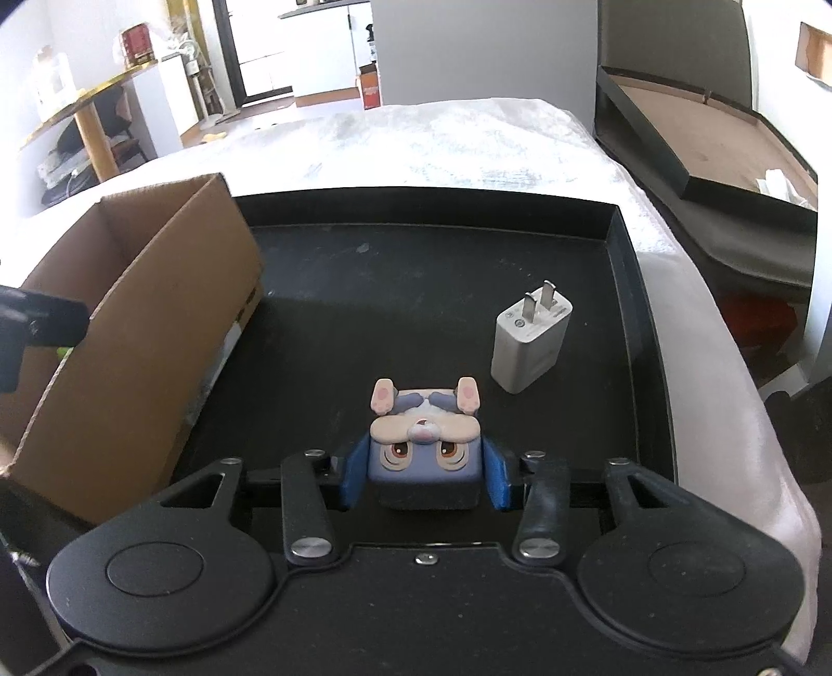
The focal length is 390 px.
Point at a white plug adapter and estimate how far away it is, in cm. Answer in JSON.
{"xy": [530, 334], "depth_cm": 16.3}
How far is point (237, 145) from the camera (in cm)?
53.6
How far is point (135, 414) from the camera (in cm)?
13.4
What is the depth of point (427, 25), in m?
1.06
